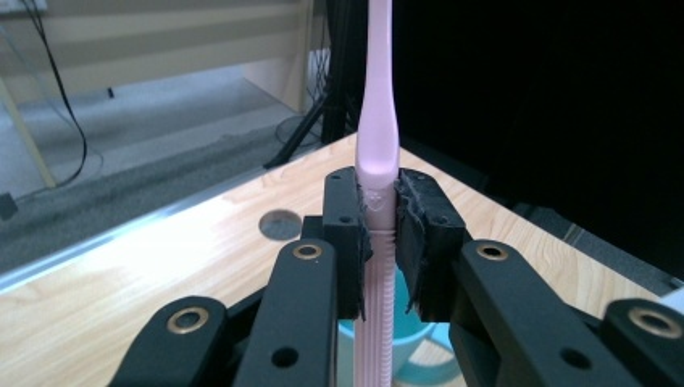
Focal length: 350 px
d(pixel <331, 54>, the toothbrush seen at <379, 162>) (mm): 1494
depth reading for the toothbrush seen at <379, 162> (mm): 96
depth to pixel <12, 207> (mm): 1194
